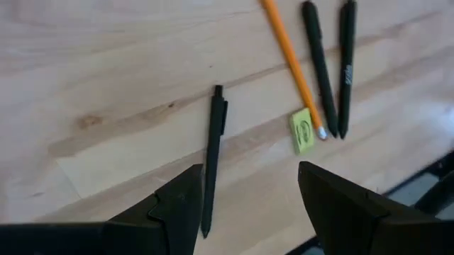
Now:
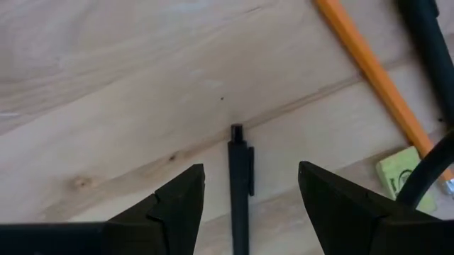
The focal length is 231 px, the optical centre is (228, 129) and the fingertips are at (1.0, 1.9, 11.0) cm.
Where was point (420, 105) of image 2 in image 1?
[311, 85]
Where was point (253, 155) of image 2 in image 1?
[227, 107]
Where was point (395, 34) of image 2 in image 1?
[304, 44]
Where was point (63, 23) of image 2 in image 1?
out of view
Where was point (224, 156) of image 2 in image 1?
[207, 106]
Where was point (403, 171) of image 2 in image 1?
[302, 121]
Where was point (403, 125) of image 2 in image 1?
[304, 95]
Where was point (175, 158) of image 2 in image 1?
[173, 105]
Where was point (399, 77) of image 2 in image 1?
[304, 68]
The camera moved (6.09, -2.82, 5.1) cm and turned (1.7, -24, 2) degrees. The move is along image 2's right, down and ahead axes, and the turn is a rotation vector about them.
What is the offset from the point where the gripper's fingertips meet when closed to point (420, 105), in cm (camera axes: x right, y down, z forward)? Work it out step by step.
In image 1: (311, 85)
Lens distortion: small
Without the rotation = (311, 85) rotated by (-1.7, 24, -2) degrees = (446, 74)
Parallax in y = 74 - 105 = -31 px
Pixels from centre = 74 - 129 = -55 px
Depth = (focal length * move down - pixels from centre * move ahead) / parallax = (231 * (-2.82) - (-55) * 5.1) / (-31) = (-651.42 - (-280.5)) / (-31) = -370.92 / (-31) = 12.0 cm
Right of the camera = (x - centre x) * depth / focal length = (420 - 228) * 12.0 / 231 = 10.0 cm
Down from the camera = (y - centre y) * depth / focal length = (105 - 129) * 12.0 / 231 = -1.2 cm
From the fingertips = (right, down, depth) - fingertips = (10.0, -1.2, 12.0) - (1.0, 1.9, 11.0) = (9.0, -3.1, 1.0) cm
Is that point where the fingertips would close? no
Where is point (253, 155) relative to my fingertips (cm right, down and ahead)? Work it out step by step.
In image 1: (227, 107)
Lens distortion: small
Without the rotation = (227, 107) rotated by (-1.7, 24, -2) degrees = (329, 111)
Parallax in x = 329 - 253 = 76 px
Pixels from centre = 329 - 228 = 101 px
Depth = (focal length * move right - pixels from centre * move ahead) / parallax = (231 * 6.09 - 101 * 5.1) / 76 = (1406.79 - 515.1) / 76 = 891.69 / 76 = 11.7 cm
Right of the camera = (x - centre x) * depth / focal length = (253 - 228) * 11.7 / 231 = 1.3 cm
Down from the camera = (y - centre y) * depth / focal length = (155 - 129) * 11.7 / 231 = 1.3 cm
From the fingertips = (right, down, depth) - fingertips = (1.3, 1.3, 11.7) - (1.0, 1.9, 11.0) = (0.3, -0.6, 0.7) cm
Is that point where the fingertips would close? maybe
